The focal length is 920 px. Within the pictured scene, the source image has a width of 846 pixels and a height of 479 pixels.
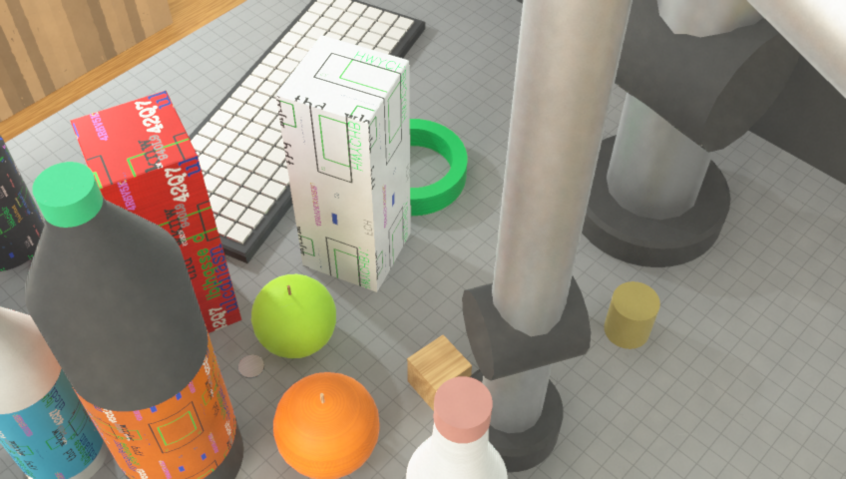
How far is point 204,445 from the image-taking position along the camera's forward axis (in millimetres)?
623

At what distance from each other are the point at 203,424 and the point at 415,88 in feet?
1.537

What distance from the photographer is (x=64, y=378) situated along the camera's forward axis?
2.027 feet

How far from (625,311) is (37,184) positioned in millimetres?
457

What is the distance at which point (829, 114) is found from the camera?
33.29 inches

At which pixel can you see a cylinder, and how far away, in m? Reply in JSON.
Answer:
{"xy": [632, 314], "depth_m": 0.735}

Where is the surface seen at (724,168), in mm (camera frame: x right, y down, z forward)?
(291, -69, 892)

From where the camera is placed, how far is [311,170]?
70.5 cm

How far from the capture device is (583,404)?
733 millimetres

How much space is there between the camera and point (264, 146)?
88.2cm

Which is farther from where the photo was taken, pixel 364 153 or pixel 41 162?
pixel 41 162

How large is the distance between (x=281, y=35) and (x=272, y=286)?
36.5cm

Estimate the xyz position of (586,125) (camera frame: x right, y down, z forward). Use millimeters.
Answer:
(77, -54, 435)

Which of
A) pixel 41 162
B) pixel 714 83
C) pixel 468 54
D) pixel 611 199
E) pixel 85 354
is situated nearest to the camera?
pixel 85 354

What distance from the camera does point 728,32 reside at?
0.649m

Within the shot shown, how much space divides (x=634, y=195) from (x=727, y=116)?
5.16 inches

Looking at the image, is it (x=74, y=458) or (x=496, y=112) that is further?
(x=496, y=112)

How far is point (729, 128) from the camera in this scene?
2.297 feet
